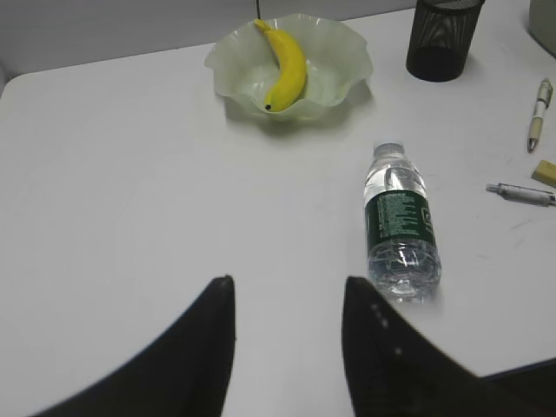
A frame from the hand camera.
Query: Lateral offset, tool tip to the bottle? I need it in centimeters.
Result: right by 9.7
Query: Lateral offset direction of the yellow eraser relative to the TCP: left or right?
Result: right
Query: how far ahead of the gripper tips is the bottle along its axis
I need it in centimeters. Digits only.
Result: 21.0
